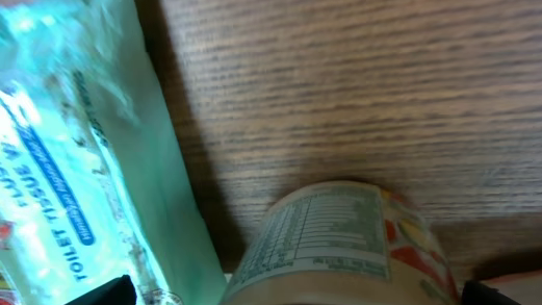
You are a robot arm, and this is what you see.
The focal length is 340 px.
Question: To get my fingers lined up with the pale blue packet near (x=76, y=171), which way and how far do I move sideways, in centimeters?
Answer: 6.3 cm to the left.

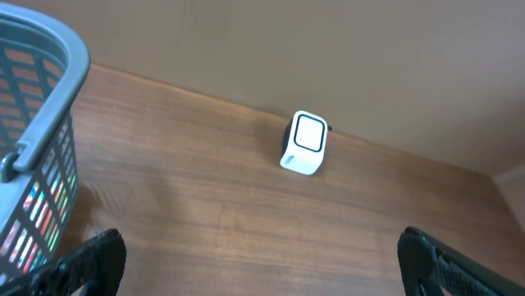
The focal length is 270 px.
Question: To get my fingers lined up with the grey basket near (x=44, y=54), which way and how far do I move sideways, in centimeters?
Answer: 22.7 cm to the left.

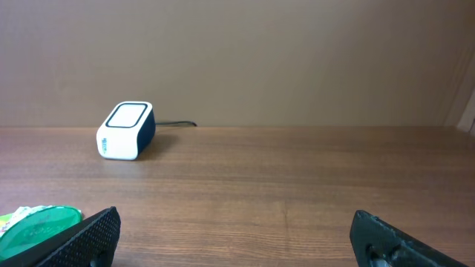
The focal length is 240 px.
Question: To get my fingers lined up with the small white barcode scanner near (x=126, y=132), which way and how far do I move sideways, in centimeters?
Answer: 22.0 cm to the left.

